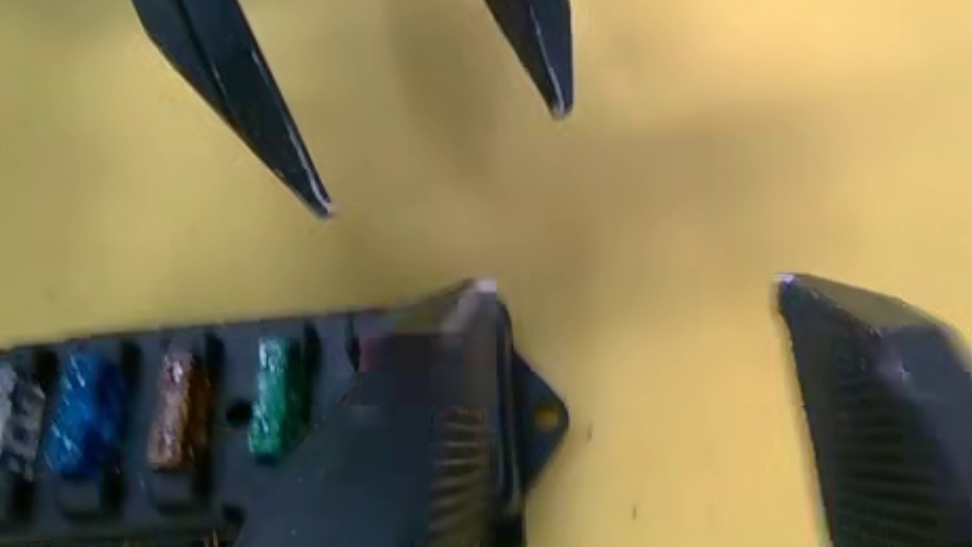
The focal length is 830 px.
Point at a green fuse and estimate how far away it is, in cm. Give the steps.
Pixel: (279, 385)
Edge pixels: (273, 458), (287, 341)
Apparent span = √((287 - 273)² + (458 - 341)²) = 118 px
True span ≈ 2.1 cm
Distance from the camera = focal length · true span / apparent span = 830 · 2.1 / 118 = 14.8 cm
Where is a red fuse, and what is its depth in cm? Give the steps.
Pixel: (176, 446)
Edge pixels: (175, 469), (184, 349)
Apparent span = √((184 - 175)² + (469 - 349)²) = 120 px
True span ≈ 2.2 cm
Distance from the camera = focal length · true span / apparent span = 830 · 2.2 / 120 = 15.2 cm
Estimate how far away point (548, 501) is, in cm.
16.5
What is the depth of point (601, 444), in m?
0.170
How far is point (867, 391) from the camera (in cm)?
7.5
